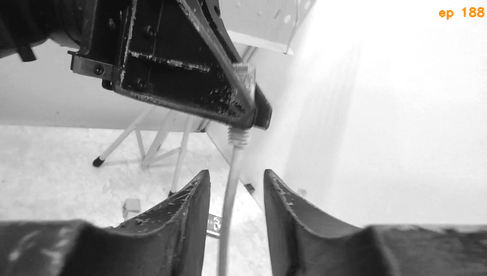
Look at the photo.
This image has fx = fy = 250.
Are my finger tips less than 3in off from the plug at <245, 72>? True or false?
True
